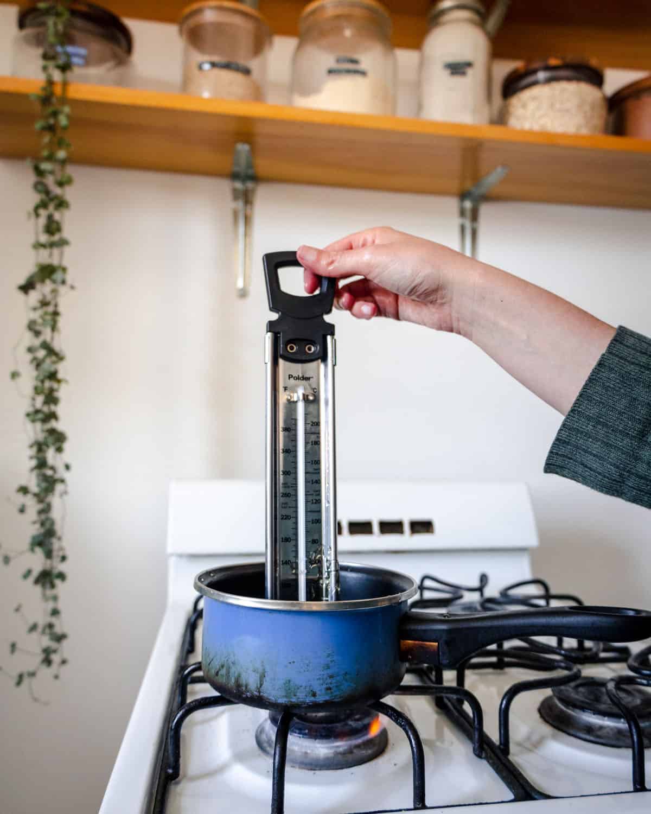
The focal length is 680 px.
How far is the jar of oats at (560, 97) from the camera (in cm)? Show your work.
Edge pixels: (501, 97), (605, 97)
Actual size ~ 17.6 cm
Size in pixels = 605 - 501 = 104 px
Distance from the camera = focal length * actual size / size in pixels = 680 * 17.6 / 104 = 115.1 cm
